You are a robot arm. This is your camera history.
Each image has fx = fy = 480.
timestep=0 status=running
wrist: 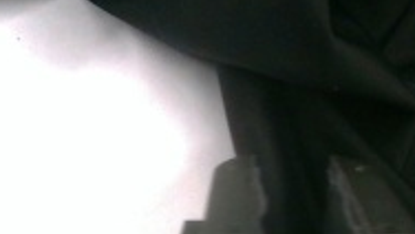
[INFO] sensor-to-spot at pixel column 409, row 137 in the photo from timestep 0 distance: 4 in
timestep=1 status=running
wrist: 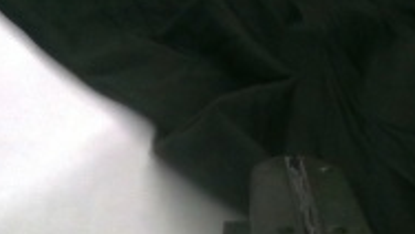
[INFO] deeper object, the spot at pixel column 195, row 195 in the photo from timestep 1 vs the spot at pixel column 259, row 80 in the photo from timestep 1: the spot at pixel column 259, row 80 in the photo from timestep 1
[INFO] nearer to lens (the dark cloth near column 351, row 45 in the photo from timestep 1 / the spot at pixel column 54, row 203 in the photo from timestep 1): the spot at pixel column 54, row 203 in the photo from timestep 1
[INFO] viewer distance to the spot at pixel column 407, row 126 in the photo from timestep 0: 4 in
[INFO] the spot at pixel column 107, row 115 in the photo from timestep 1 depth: 7 in
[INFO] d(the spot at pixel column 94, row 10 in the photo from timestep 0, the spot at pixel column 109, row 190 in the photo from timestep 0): 2 in
